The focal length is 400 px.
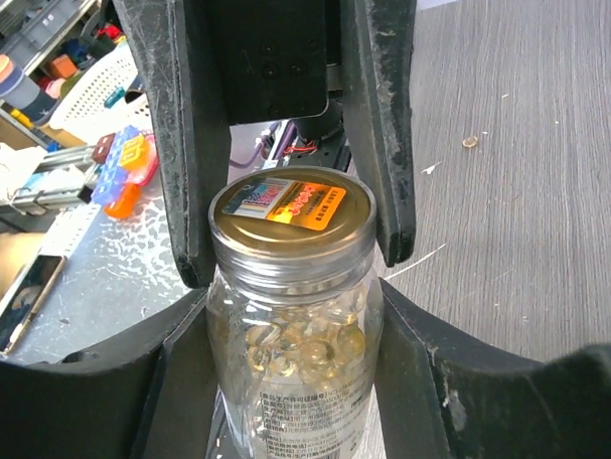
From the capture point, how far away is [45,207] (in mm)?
790

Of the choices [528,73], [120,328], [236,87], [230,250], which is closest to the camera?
[230,250]

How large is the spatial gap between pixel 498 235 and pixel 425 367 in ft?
1.042

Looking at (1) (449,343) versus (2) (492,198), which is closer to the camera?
(1) (449,343)

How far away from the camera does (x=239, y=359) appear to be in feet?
0.324

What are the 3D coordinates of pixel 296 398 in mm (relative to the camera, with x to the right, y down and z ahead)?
(-2, 42, 98)

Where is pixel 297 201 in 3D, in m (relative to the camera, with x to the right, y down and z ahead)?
(-0.002, -0.006, 0.093)

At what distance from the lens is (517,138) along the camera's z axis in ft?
1.318

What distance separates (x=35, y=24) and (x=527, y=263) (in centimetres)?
440.0

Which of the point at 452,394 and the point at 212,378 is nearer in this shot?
the point at 452,394

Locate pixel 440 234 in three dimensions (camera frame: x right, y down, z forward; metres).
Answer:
(0.129, 0.004, 0.380)

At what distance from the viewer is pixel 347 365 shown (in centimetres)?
9.9

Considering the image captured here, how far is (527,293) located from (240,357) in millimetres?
293

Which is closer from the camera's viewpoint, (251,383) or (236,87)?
(251,383)

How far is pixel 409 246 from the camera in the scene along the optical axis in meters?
0.089

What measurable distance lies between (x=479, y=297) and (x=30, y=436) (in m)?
0.337

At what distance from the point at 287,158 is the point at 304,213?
0.456m

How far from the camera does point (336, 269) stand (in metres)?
0.086

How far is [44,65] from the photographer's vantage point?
3.606 m

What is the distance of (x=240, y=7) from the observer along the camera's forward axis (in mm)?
125

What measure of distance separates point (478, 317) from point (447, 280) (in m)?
0.043

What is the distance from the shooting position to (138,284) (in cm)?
52.9

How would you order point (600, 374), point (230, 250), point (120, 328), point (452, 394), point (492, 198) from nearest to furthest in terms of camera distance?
point (600, 374)
point (452, 394)
point (230, 250)
point (492, 198)
point (120, 328)
